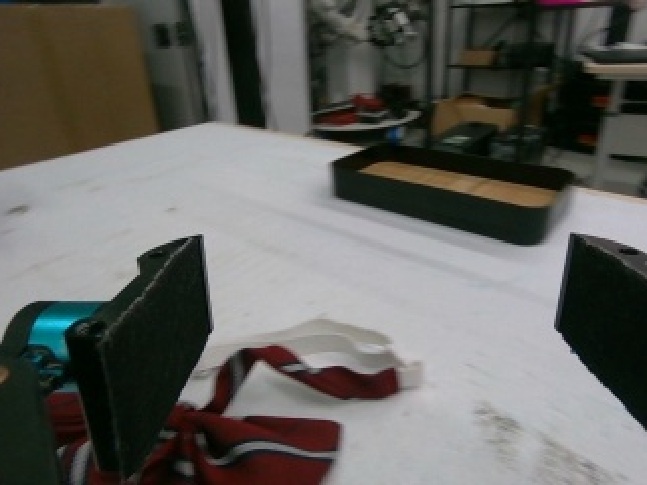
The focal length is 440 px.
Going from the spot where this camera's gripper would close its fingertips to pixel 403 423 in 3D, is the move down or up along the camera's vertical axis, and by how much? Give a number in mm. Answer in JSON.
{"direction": "down", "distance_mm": 69}

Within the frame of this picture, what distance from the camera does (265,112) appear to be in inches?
59.29

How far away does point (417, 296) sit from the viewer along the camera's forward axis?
26.2 cm

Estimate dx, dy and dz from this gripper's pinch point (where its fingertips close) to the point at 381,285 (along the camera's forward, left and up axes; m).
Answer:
(0.163, -0.024, -0.021)

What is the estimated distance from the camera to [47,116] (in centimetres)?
156.9

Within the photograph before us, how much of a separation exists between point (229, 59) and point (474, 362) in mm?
1424

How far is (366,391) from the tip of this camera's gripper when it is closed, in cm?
10.1

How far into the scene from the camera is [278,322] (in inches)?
9.80

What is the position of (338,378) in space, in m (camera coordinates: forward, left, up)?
(0.194, -0.007, -0.060)

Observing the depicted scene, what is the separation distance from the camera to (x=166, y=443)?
0.541 ft

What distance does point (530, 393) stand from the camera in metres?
0.190

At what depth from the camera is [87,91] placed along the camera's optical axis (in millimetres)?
1664

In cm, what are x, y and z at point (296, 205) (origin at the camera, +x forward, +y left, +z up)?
(40.3, 2.5, 3.4)

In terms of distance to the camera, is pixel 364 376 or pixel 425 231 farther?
pixel 425 231

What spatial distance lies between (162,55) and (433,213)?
221.0 centimetres

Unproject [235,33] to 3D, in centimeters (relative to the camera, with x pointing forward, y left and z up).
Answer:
(137.3, 27.3, 65.3)

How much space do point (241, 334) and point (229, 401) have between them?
0.171 ft

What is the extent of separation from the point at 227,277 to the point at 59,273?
0.125 meters

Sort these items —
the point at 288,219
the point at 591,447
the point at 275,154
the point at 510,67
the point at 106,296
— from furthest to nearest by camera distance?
the point at 510,67 → the point at 275,154 → the point at 288,219 → the point at 106,296 → the point at 591,447

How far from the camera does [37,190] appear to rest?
19.24 inches

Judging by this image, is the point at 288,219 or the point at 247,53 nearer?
the point at 288,219

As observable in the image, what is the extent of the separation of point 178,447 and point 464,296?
0.567 ft

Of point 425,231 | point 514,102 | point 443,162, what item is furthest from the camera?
point 514,102

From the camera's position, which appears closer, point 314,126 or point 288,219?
point 288,219

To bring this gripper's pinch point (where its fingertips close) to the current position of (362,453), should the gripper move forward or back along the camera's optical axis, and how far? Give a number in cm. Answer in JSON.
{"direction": "forward", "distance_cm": 5.8}

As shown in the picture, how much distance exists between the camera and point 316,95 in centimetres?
299.3

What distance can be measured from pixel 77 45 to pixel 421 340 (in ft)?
5.971
